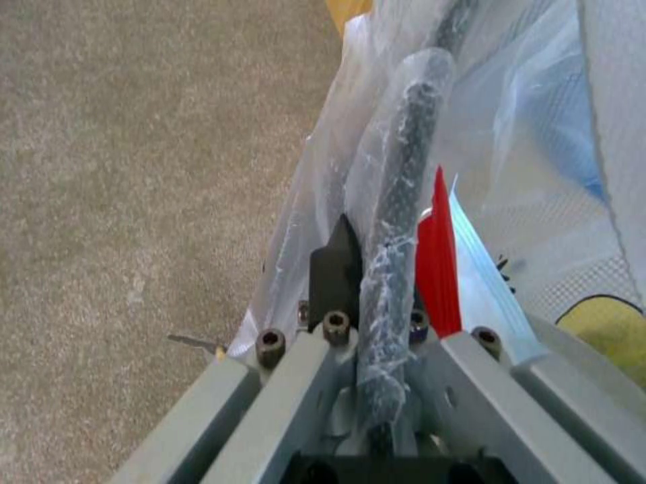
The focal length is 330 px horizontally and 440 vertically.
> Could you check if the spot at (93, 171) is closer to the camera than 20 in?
yes
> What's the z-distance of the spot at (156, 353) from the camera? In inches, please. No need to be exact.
roughly 14 in
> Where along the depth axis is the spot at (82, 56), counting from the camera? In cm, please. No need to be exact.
roughly 42 cm
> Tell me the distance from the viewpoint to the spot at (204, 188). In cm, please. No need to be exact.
roughly 42 cm
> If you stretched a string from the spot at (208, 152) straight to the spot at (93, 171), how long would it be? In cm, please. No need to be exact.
roughly 13 cm
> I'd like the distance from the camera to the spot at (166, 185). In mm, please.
roughly 405 mm
